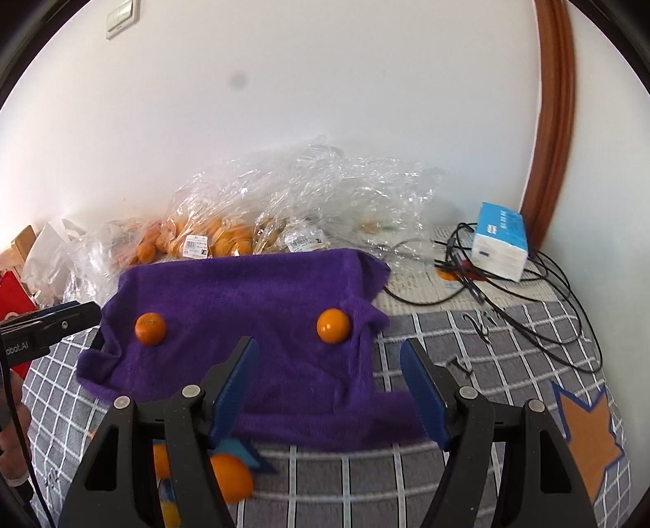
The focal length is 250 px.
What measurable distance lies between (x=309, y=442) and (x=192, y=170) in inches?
17.91

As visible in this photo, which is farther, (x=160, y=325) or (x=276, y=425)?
(x=160, y=325)

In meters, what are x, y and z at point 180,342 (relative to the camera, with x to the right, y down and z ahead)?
(-0.167, 0.088, 0.249)

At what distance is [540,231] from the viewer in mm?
388

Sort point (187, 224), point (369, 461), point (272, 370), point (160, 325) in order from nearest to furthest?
point (369, 461) → point (272, 370) → point (160, 325) → point (187, 224)

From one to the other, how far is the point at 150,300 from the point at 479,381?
419 mm

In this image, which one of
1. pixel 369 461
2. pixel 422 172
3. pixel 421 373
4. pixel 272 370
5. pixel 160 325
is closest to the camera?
pixel 421 373

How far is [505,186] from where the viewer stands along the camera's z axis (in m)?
0.396

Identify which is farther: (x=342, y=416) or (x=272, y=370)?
(x=272, y=370)

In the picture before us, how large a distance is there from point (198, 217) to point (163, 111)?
223 mm

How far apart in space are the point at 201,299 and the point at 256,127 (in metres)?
0.280

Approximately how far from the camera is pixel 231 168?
13.31 inches

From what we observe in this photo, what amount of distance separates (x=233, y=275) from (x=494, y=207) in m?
0.444

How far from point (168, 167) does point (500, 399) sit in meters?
0.603

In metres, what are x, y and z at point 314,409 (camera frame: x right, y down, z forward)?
(-0.009, 0.124, 0.192)

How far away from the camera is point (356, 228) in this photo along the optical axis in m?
0.369

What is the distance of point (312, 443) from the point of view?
16.4 centimetres

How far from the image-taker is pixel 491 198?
414mm

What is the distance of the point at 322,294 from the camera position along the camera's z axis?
30.0 cm

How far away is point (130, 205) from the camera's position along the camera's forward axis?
0.432 meters

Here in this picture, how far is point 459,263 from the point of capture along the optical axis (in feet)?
1.033

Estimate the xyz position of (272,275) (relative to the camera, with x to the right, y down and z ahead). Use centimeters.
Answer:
(-6.7, 1.4, 31.8)

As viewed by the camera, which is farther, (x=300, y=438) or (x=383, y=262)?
(x=383, y=262)
